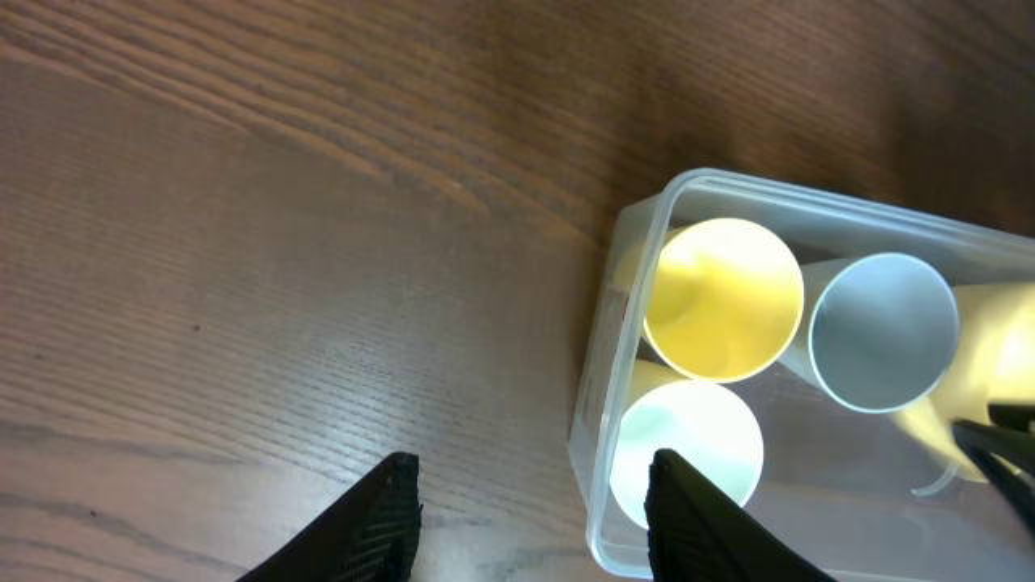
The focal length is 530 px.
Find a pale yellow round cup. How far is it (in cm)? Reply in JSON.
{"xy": [728, 299], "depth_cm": 28.6}
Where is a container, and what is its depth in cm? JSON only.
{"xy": [846, 500], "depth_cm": 36.1}
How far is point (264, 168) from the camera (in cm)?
28.9
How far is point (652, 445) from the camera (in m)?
0.246
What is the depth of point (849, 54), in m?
0.325
